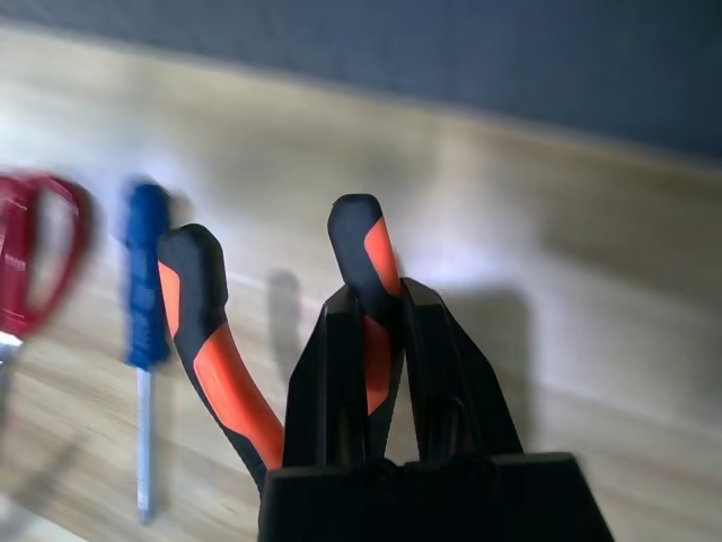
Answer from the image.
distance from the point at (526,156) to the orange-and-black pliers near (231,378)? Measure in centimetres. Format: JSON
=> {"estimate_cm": 15.7}
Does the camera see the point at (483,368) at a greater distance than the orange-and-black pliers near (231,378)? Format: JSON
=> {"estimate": false}
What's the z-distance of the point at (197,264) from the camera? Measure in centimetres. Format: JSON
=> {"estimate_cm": 11.4}
